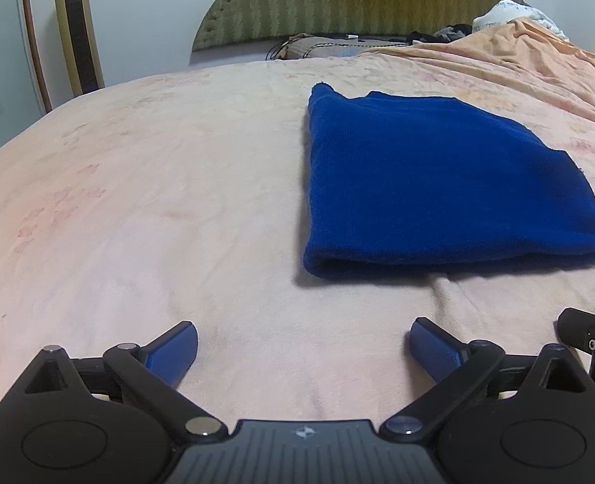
Tell me the distance from the camera to the point at [528, 366]. Answer in inches. -> Approx. 3.0 inches
Give me the depth of the point at [270, 373]. Answer in inches. -> Approx. 5.3 inches
Looking at this photo, what's the depth of the point at [427, 149], in inches? -> Approx. 8.7 inches
What is the true 3D distance from the point at [427, 149] to the point at [126, 332], in inches? -> Approx. 8.6 inches
If I'm looking through this camera, how far away is the point at [205, 188], in inches? -> Approx. 10.0 inches
